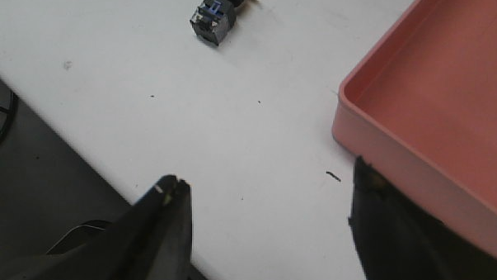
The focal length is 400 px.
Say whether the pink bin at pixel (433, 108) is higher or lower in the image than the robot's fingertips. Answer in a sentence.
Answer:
In the image, the pink bin at pixel (433, 108) appears higher than the robot's fingertips.
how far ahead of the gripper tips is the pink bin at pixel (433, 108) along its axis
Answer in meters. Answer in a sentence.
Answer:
The gripper's remaining advance to be level with the pink bin at pixel (433, 108) is 0.271 m.
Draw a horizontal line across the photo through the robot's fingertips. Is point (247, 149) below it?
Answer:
No.
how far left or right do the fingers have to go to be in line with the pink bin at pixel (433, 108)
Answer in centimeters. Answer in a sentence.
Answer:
Centering the tool tip on the pink bin at pixel (433, 108) calls for a sideways translation of 16.3 cm to the right.
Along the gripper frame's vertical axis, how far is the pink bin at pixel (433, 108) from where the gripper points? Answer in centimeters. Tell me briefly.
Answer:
It's 8.5 cm down in the gripper's frame.
